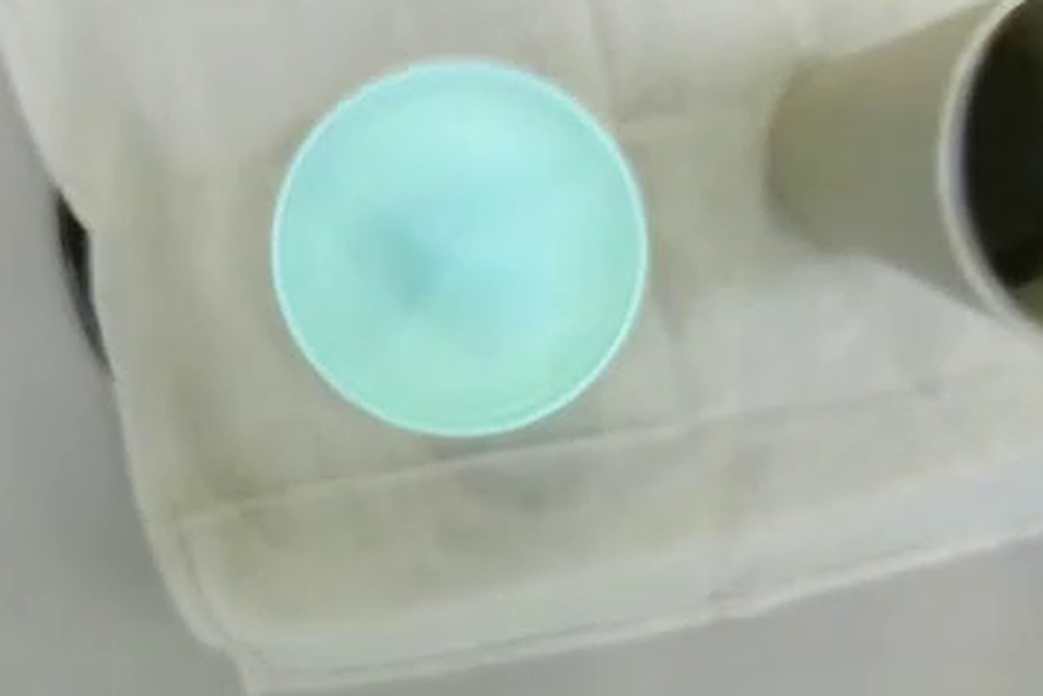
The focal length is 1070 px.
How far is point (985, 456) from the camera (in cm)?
41.7
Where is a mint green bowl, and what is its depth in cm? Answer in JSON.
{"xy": [456, 227], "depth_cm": 35.3}
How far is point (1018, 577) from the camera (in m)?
0.434
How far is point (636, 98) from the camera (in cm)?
36.3
